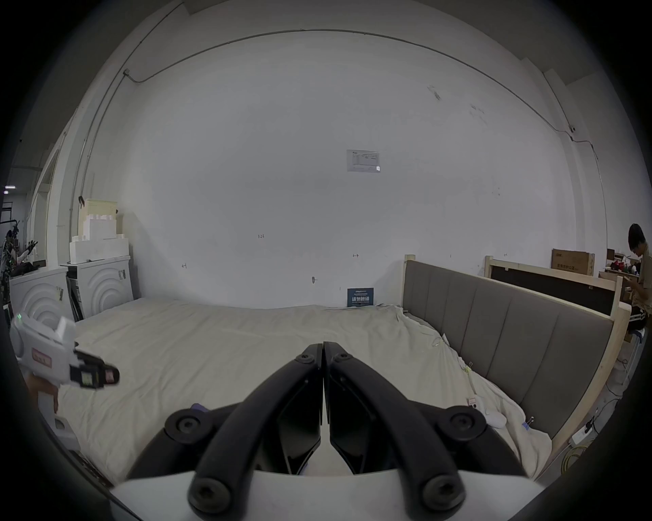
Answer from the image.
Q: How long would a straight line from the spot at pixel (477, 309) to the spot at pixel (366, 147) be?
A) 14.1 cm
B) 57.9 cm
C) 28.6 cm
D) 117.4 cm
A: D
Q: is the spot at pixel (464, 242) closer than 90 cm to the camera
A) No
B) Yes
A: A
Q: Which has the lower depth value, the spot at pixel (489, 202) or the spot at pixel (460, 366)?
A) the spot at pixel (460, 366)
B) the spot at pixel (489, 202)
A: A
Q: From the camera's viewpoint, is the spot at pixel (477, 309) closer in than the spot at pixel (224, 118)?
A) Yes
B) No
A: A
